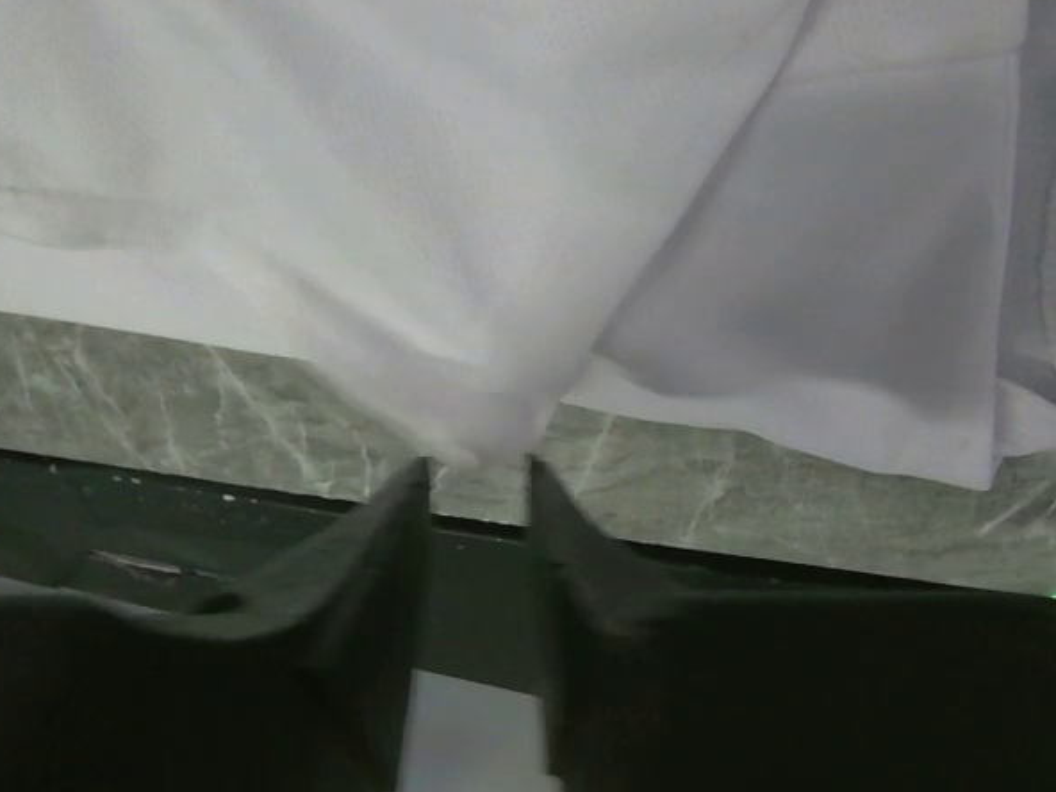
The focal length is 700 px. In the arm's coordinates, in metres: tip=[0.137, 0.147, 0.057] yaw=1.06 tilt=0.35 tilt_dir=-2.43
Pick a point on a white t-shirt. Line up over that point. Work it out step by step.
White t-shirt: pixel (366, 179)
Spot straight below the gripper: (535, 359)
Offset right in the image: about -0.044 m
Offset up in the image: about 0.040 m
Image right, in the arm's axes = (cos(yaw), sin(yaw)) = (cos(1.06), sin(1.06)) = (0.489, 0.872)
Image up, in the arm's axes = (-sin(yaw), cos(yaw)) = (-0.872, 0.489)
Move = offset right * image right + offset up * image up = -0.044 * (0.489, 0.872) + 0.040 * (-0.872, 0.489) = (-0.056, -0.019) m
Target = tip + move = (0.137, 0.147) + (-0.056, -0.019) = (0.081, 0.128) m
Distance to move = sqrt((-0.056)^2 + (-0.019)^2) = 0.059 m
Lined up before moving (within 0.02 m)? 0.059 >= 0.02, so no
